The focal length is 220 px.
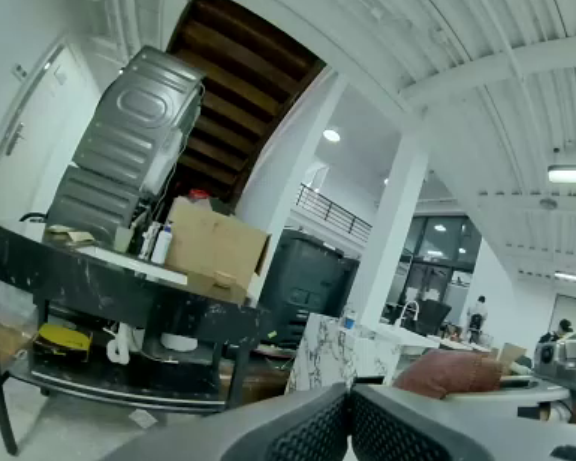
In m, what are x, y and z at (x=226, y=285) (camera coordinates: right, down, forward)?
(-0.285, 0.240, 1.026)

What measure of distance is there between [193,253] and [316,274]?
3.295 feet

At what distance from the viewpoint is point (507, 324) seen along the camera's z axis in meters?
3.63

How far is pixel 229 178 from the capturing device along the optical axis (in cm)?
306.0

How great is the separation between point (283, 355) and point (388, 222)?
4.638 ft

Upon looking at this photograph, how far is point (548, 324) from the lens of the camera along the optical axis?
2.80 m

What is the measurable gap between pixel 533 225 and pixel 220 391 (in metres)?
4.47

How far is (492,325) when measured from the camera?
391.8cm

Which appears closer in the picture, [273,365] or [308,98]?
[273,365]

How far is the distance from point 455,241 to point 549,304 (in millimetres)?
3111

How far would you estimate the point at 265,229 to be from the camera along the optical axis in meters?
1.60

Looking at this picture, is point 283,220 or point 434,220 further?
point 434,220

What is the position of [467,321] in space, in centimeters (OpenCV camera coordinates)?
(454.4, 219.6, 425.9)

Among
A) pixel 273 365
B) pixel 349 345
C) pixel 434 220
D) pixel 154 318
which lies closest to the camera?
pixel 154 318

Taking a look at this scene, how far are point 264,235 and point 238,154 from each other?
71.83 inches

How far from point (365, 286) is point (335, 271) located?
0.33 m

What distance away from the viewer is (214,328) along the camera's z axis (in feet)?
2.39

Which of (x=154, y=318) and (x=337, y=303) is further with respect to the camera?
(x=337, y=303)

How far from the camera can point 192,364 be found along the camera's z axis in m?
1.12

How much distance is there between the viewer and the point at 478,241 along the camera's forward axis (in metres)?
4.95

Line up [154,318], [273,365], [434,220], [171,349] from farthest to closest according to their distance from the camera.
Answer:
[434,220], [273,365], [171,349], [154,318]

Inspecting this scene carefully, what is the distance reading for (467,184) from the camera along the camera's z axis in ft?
8.27

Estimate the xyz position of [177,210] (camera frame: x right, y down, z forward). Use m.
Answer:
(-0.560, -0.113, 1.162)
